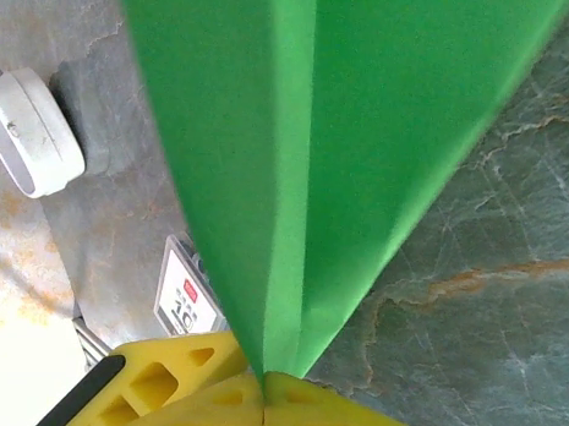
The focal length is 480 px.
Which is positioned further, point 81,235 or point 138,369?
point 81,235

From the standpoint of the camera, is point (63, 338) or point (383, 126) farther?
point (63, 338)

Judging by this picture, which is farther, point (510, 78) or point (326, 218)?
point (326, 218)

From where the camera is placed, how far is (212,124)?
12.0 cm

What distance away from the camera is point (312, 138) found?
131 millimetres

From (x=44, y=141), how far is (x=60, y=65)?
0.054 m

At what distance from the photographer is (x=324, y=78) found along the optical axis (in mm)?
123

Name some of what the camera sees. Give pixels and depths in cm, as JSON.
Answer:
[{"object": "small white dark-bordered card", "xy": [182, 295], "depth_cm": 26.6}, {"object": "creased green paper", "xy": [335, 110], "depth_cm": 12.6}, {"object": "white rounded case", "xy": [23, 129], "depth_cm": 31.9}, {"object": "bench", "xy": [531, 295], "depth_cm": 11.8}, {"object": "green paper sheet", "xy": [384, 110], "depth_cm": 12.2}]

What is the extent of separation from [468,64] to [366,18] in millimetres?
26

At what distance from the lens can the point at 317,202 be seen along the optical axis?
137 mm

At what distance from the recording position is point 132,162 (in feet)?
0.934

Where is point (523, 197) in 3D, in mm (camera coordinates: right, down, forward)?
(55, -4, 112)

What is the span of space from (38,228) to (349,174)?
594mm

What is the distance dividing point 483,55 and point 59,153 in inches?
12.16

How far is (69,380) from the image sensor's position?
655mm

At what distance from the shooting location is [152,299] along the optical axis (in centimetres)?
34.9

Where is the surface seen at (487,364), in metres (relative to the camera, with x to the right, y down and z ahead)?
(0.057, 0.043, 0.136)

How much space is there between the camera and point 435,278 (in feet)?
0.458
